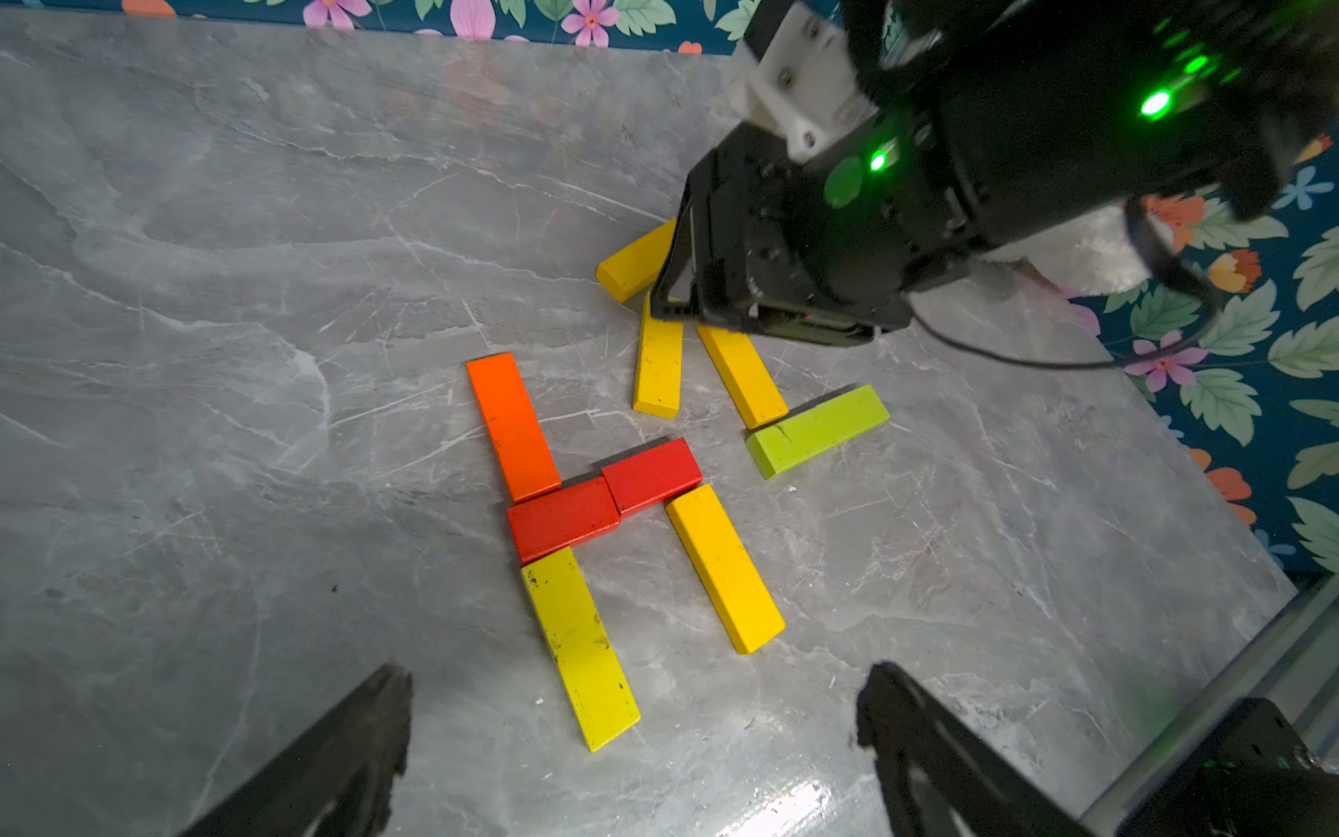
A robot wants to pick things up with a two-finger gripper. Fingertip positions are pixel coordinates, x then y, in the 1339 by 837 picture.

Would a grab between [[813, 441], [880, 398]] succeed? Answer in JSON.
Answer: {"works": false, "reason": "finger_hits_object"}

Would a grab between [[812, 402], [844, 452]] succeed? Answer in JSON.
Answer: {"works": true}

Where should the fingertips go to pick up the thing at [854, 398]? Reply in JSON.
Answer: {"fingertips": [[800, 401], [838, 464]]}

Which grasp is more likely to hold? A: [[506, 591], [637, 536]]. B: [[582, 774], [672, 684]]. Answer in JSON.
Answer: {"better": "A", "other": "off_balance"}

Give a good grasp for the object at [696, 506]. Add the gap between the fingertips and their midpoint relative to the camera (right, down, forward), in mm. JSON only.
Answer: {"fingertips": [[582, 453], [618, 561]], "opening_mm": 66, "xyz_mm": [-29, 48, 284]}

